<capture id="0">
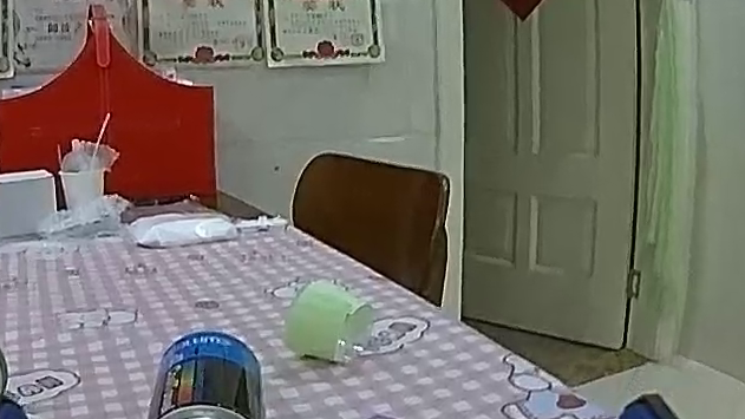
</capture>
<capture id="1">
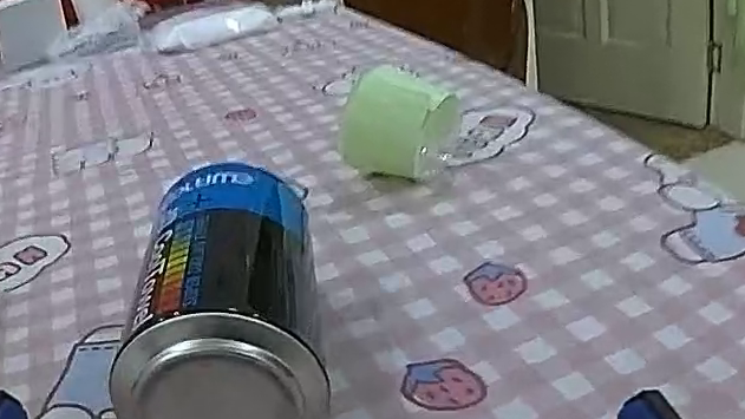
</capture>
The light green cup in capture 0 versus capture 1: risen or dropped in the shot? dropped
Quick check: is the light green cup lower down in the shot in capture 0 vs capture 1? yes
